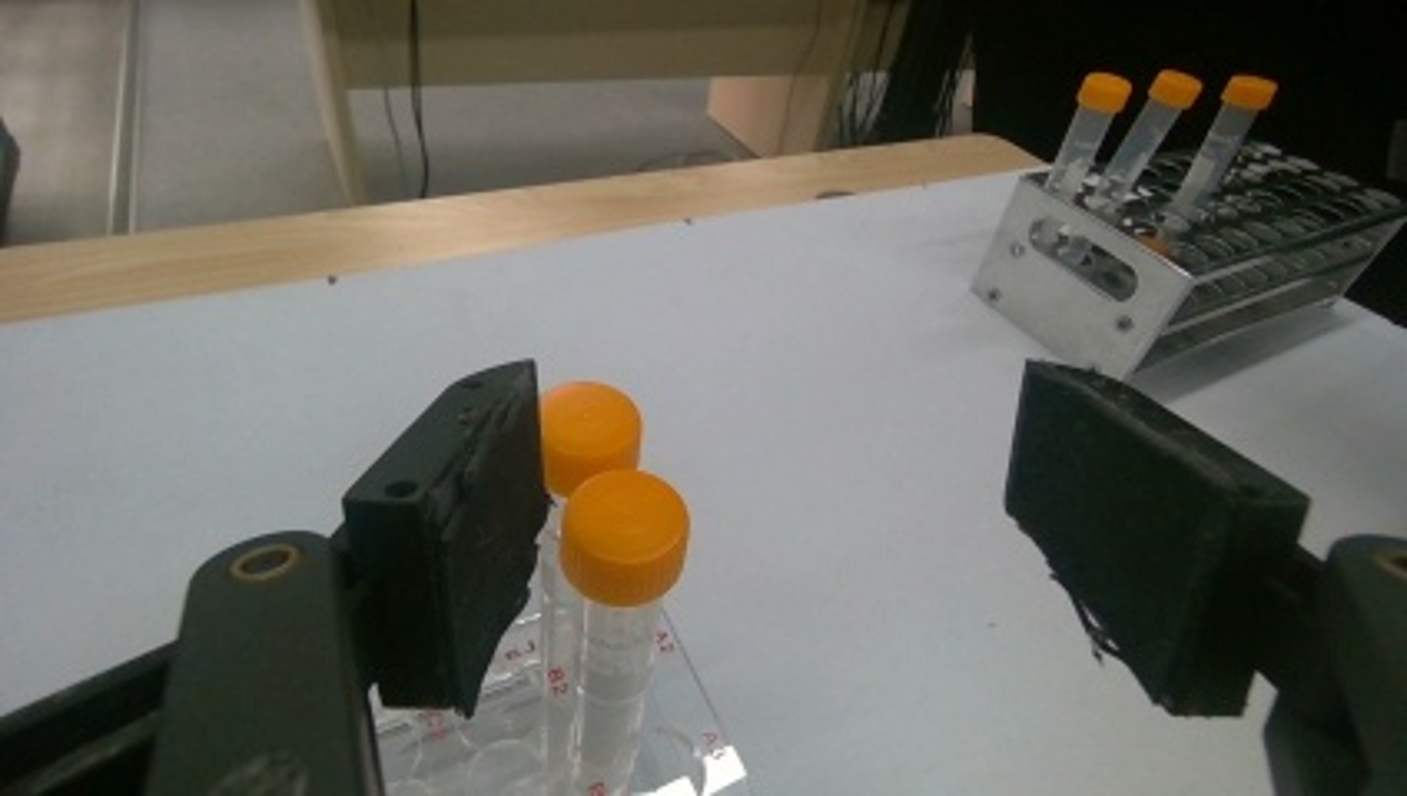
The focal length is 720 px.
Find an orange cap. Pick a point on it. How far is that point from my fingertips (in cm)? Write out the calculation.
Where the fingertips would meet: at (766, 410), depth ≈ 11.2 cm
Orange cap: at (628, 515), depth ≈ 11.7 cm
Forward = object depth − fingertip depth = 11.7 − 11.2 = 0.5 cm
Right of the fingertips ≈ -2.2 cm
Down from the fingertips ≈ 1.7 cm
Distance = √(forward² + right² + down²) = √(0.5² + (-2.2)² + 1.7²) = 2.8 cm
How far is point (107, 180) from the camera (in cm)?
159.3
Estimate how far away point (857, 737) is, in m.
0.22
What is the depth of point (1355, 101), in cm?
88.1
